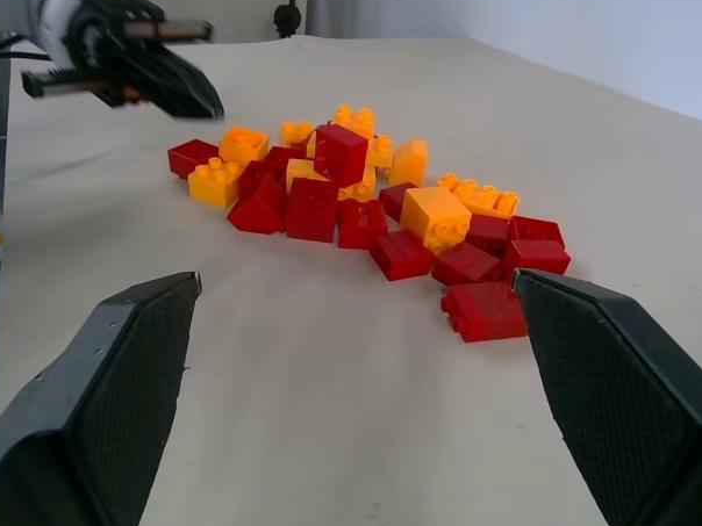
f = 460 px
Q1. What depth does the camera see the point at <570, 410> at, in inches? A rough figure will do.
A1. 3 in

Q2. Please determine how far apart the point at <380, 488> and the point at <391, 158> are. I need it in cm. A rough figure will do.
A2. 26 cm

